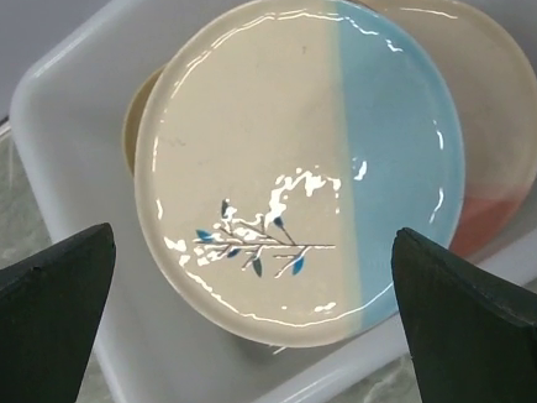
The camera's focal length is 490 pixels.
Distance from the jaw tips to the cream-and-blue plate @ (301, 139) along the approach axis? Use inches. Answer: Around 4.8 in to go.
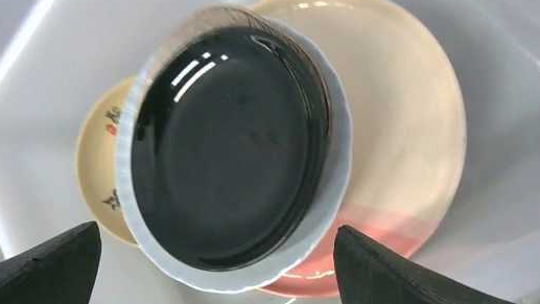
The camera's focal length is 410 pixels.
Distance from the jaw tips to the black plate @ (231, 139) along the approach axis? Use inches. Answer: Around 3.9 in to go.
